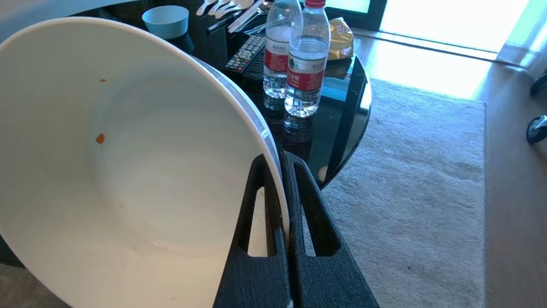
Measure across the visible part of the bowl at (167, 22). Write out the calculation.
True span ≈ 10.7 cm
Opposite edges: (143, 22), (187, 22)
Apparent span = 187 - 143 = 44 px
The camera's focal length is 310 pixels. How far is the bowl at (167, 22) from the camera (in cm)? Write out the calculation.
Distance from the camera = focal length · true span / apparent span = 310 · 10.7 / 44 = 75.4 cm
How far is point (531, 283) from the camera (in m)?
0.80
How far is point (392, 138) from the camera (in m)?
1.19
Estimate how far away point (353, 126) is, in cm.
54.9
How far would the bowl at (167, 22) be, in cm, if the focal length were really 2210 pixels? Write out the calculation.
Distance from the camera = focal length · true span / apparent span = 2210 · 10.7 / 44 = 537.4 cm
